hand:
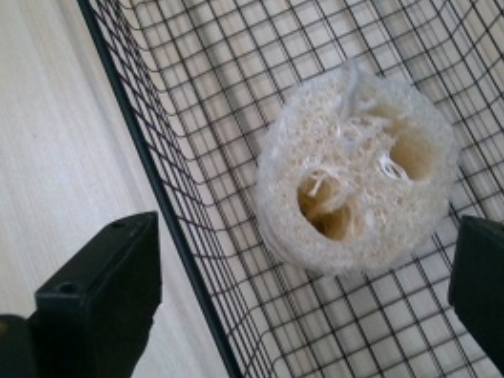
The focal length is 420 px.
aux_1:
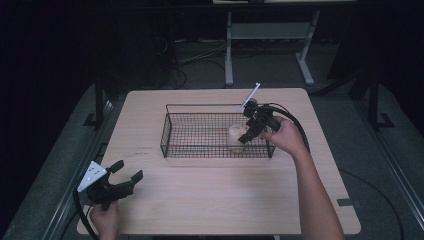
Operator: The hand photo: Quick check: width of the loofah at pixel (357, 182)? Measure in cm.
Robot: 6.0
